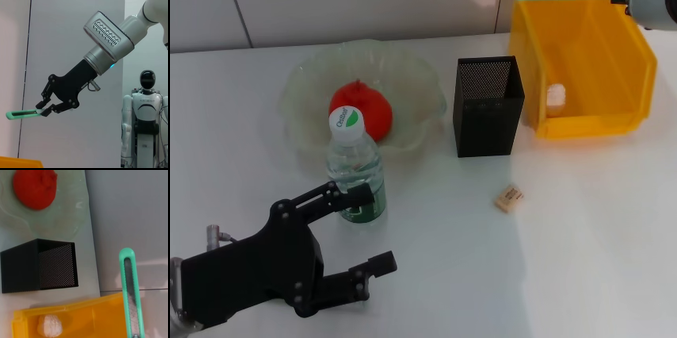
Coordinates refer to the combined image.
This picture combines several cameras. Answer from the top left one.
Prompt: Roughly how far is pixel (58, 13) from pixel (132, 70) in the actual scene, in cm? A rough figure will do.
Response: Approximately 202 centimetres.

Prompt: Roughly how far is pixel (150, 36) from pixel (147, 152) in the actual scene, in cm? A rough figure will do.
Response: Approximately 145 centimetres.

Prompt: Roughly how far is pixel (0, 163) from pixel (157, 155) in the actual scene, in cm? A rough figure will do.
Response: Approximately 224 centimetres.

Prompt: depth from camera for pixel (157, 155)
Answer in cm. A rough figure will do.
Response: Approximately 245 centimetres.

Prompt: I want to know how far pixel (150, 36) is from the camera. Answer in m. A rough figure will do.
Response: Approximately 2.79 metres.

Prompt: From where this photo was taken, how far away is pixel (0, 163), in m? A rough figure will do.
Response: Approximately 0.57 metres.

